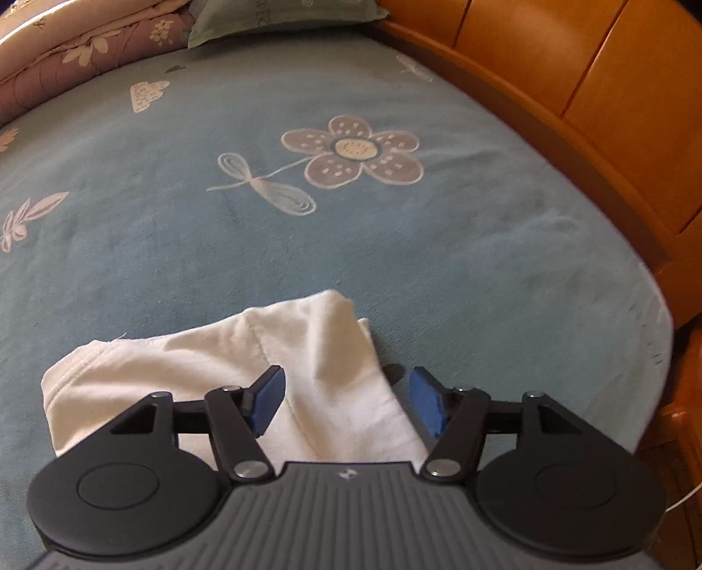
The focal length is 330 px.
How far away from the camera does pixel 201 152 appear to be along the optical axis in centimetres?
30.9

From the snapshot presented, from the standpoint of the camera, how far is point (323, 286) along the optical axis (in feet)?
0.80

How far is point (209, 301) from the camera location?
225 mm

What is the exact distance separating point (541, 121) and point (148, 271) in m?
0.56

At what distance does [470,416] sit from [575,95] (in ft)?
1.75

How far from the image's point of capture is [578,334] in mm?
252

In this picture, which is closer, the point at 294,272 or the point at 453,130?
the point at 294,272

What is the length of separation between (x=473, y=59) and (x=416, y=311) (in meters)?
0.53

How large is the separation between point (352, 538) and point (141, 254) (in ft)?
0.88

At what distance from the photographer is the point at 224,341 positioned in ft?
0.60

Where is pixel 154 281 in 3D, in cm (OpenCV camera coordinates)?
(-15.1, -1.2, 22.5)

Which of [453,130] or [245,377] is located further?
[453,130]

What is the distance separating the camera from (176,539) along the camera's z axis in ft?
0.13

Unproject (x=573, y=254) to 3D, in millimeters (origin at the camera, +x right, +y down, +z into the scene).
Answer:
(257, -48, 306)

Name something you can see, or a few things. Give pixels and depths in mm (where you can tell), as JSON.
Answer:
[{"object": "wooden headboard", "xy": [614, 110]}, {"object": "white garment", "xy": [219, 377]}, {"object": "teal flowered bedspread", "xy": [395, 263], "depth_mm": 264}]

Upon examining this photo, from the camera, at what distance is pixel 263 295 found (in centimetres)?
23.4

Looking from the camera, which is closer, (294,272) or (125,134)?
(294,272)

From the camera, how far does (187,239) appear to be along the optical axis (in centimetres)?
24.9
